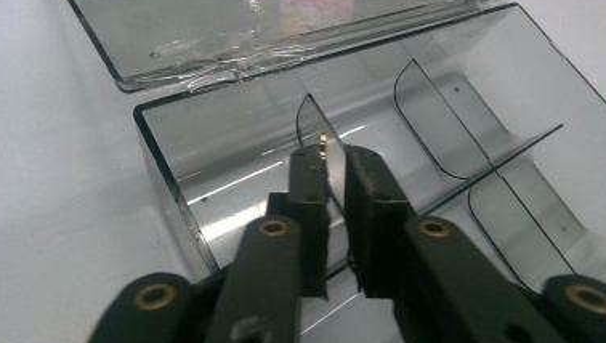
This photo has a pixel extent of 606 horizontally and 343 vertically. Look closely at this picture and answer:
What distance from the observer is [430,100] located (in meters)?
0.16

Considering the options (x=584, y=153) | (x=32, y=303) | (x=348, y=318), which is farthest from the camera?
(x=584, y=153)

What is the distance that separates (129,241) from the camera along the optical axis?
11.6 centimetres

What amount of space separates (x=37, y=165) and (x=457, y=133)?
16.3cm

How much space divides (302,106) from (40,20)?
11.4cm

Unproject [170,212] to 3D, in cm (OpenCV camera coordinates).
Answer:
(-4.6, 1.4, 12.0)

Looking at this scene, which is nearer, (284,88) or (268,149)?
(284,88)

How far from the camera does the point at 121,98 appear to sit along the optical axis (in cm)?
13.7

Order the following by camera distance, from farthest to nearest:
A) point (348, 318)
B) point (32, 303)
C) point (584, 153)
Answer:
point (584, 153) > point (348, 318) > point (32, 303)

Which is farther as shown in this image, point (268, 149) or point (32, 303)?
point (268, 149)

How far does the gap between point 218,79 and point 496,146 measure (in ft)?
0.51

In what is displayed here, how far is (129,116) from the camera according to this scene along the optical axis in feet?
0.44

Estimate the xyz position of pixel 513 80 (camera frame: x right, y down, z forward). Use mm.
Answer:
(110, -47, 182)

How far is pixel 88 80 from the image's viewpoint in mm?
136

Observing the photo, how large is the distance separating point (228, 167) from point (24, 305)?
0.07 m

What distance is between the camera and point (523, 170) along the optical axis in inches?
7.32

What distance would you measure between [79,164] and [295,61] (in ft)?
0.28

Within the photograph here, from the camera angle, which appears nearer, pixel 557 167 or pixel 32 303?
pixel 32 303

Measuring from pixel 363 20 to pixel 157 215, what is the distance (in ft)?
0.35

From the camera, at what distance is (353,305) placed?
128 millimetres

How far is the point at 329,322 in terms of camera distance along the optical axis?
123 millimetres

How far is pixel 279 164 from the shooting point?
14.2 cm

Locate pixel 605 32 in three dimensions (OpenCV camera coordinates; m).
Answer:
(0.247, -0.113, 0.287)
